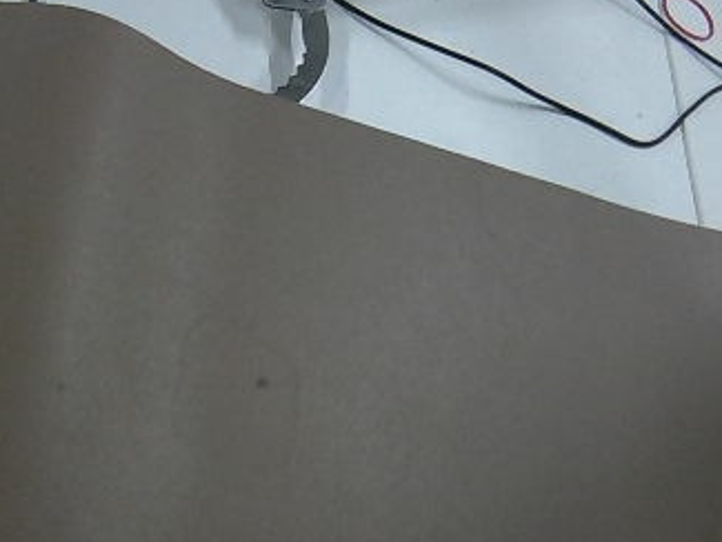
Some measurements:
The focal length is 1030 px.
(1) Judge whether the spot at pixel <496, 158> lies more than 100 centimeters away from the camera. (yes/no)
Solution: No.
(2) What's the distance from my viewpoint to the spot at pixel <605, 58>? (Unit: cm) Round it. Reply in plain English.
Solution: Approximately 66 centimeters.
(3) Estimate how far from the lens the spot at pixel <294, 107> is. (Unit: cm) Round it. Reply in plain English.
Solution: 37 centimeters or so.
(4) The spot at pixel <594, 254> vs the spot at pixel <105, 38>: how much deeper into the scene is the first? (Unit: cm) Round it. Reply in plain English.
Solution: 6 centimeters more distance.
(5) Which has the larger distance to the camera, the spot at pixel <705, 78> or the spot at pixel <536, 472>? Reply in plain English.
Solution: My answer is the spot at pixel <705, 78>.
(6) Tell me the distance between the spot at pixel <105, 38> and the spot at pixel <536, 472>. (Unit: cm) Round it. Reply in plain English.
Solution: It comes to 20 centimeters.
